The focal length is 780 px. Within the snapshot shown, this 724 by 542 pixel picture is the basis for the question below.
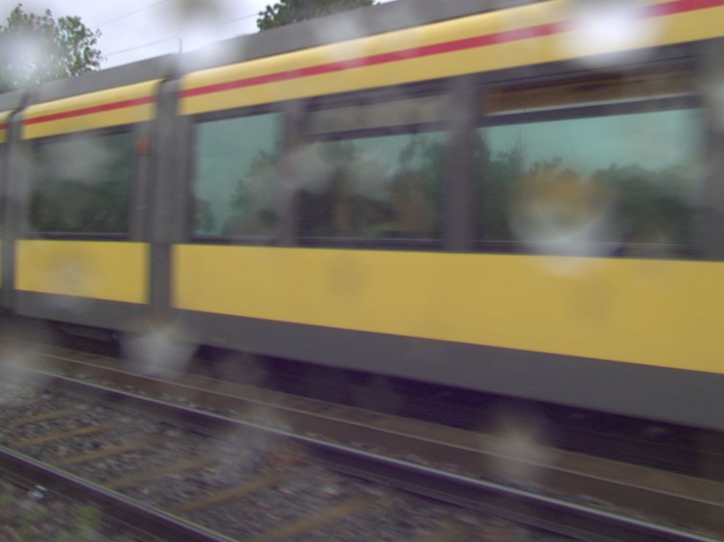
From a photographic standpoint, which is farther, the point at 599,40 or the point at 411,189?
the point at 411,189

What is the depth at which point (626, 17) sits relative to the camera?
16.0 feet

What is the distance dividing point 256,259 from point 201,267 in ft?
2.37

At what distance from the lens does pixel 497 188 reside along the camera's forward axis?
18.2 ft

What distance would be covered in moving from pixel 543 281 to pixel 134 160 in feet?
15.9

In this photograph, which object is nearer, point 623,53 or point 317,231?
point 623,53

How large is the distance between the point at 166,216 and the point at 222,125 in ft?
3.83

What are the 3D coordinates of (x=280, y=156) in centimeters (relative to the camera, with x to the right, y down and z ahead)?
(-75, -102, 704)

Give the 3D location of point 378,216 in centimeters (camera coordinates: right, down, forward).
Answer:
(13, -43, 616)

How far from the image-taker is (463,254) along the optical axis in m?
5.64

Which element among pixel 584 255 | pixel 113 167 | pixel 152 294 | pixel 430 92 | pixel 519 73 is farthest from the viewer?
pixel 113 167

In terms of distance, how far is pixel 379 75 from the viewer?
241 inches

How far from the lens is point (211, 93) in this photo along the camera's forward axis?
295 inches

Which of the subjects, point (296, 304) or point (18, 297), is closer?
point (296, 304)

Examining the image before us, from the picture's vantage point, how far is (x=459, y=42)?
18.5 feet

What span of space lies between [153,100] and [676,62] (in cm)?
540

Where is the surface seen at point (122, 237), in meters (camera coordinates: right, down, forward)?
(-2.64, -0.37, 8.47)

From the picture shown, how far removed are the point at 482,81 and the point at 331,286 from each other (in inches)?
81.2

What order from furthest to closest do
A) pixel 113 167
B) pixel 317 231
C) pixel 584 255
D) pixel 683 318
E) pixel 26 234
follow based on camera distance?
1. pixel 26 234
2. pixel 113 167
3. pixel 317 231
4. pixel 584 255
5. pixel 683 318

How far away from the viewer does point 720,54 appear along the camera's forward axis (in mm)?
4536

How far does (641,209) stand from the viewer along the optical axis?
4.81 metres

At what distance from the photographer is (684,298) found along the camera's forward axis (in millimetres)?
4679

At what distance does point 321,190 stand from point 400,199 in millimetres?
743
